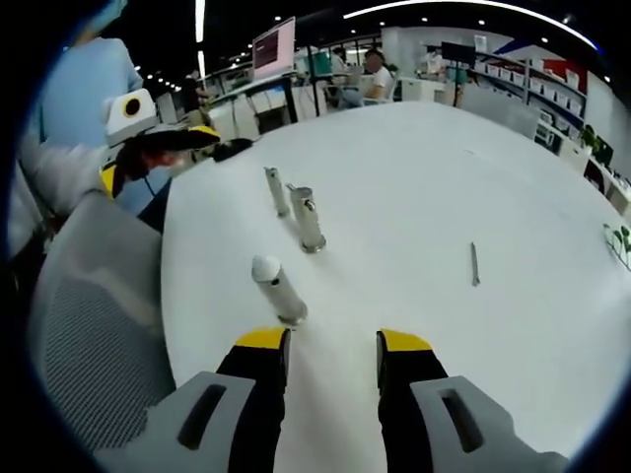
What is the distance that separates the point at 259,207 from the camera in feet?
0.904

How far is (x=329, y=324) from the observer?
15.4cm

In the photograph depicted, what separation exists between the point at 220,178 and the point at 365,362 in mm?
402

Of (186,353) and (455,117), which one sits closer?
(186,353)

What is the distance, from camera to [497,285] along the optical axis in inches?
5.79

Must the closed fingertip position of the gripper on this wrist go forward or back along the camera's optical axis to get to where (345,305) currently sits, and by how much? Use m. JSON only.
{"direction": "forward", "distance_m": 0.038}

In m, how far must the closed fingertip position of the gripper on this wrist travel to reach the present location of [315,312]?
0.038

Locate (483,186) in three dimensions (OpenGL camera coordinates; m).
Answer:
(0.249, 0.085, -0.254)

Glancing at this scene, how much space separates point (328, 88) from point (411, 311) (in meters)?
3.231

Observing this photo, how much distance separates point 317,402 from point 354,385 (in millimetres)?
28

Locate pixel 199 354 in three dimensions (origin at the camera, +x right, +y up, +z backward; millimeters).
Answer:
(-112, -101, -140)

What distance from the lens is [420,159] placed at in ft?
1.066

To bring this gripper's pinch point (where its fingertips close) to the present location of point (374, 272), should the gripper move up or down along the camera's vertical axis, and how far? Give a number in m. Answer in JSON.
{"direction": "up", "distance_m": 0.033}

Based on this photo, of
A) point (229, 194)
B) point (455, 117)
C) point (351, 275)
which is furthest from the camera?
point (455, 117)

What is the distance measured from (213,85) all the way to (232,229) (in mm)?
5229

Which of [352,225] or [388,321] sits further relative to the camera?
[352,225]

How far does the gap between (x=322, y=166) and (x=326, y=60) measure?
5.572ft

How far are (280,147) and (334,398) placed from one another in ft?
1.538

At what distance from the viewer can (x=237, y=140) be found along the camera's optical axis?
463 millimetres

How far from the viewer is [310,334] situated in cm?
14.9

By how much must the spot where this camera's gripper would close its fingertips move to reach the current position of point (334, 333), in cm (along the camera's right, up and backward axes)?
(0.3, -0.9, -2.3)

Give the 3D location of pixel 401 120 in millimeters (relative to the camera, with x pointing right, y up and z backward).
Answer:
(223, 352, -513)

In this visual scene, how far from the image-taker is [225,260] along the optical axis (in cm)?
21.5

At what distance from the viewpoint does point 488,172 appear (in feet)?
0.924

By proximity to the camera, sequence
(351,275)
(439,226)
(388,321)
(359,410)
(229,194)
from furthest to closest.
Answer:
(229,194) → (439,226) → (351,275) → (388,321) → (359,410)

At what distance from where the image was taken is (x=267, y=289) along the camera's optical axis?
0.387ft

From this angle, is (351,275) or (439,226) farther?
(439,226)
